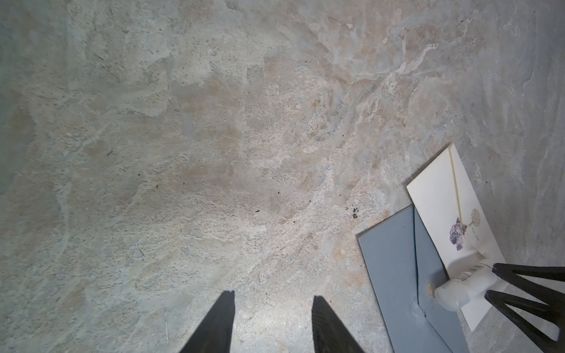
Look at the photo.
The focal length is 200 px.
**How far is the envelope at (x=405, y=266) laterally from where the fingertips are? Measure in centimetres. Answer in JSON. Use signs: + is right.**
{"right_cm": 16.4}

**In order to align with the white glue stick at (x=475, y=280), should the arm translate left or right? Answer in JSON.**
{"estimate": "right"}

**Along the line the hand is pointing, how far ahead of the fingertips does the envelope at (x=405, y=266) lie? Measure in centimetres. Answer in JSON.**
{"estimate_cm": 11.2}

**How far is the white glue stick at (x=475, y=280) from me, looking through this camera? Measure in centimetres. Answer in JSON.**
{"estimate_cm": 24.9}

